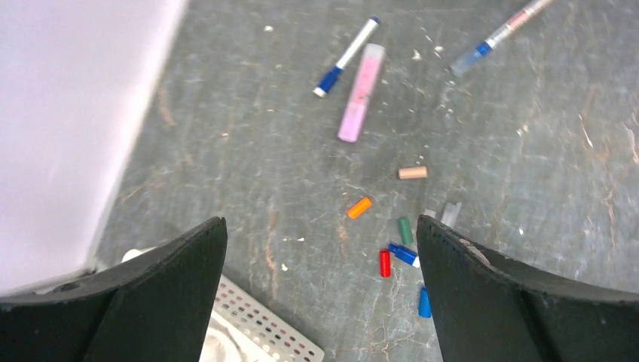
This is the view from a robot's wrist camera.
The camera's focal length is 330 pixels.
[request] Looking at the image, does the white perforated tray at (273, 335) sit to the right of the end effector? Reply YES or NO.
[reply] NO
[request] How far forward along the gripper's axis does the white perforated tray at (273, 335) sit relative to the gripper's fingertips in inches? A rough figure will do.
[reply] 1
